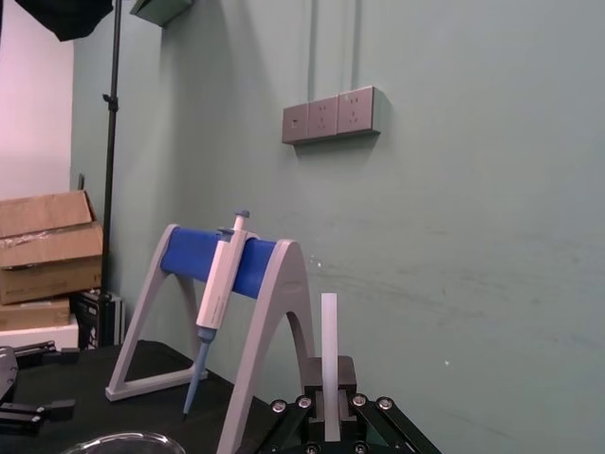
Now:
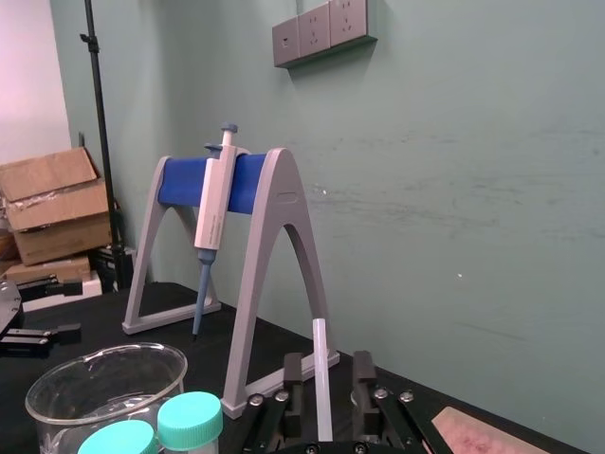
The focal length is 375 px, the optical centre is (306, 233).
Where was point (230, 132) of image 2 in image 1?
[243, 217]
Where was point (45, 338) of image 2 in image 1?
[38, 415]
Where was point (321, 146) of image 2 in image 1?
[320, 221]
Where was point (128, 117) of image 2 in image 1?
[132, 166]
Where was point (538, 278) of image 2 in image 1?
[522, 374]
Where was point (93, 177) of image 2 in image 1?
[88, 220]
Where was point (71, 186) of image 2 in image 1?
[65, 227]
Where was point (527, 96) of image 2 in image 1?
[514, 202]
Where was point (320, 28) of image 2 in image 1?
[329, 117]
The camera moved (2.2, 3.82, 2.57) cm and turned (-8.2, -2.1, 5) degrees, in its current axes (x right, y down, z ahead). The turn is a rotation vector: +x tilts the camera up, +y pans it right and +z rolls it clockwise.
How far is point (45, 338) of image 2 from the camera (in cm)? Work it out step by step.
Match in image 1: (38, 415)
Lens distortion: small
Corrected for the turn = (38, 415) rotated by (8.2, 2.1, -5) degrees = (86, 369)
Parallax in x = 86 - 45 = 41 px
Pixels from centre = 86 - 306 = -220 px
Depth = (focal length * move right - pixels from centre * move ahead) / parallax = (375 * 2.2 - (-220) * 2.57) / 41 = (825 - (-565.4)) / 41 = 1390.4 / 41 = 33.9 cm
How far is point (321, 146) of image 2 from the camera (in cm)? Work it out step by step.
Match in image 1: (320, 221)
Lens distortion: small
Corrected for the turn = (320, 221) rotated by (8.2, 2.1, -5) degrees = (331, 165)
Parallax in y = 165 - 146 = 19 px
Pixels from centre = 165 - 233 = -68 px
Depth = (focal length * move down - pixels from centre * move ahead) / parallax = (375 * 3.82 - (-68) * 2.57) / 19 = (1432.5 - (-174.76)) / 19 = 1607.26 / 19 = 84.6 cm
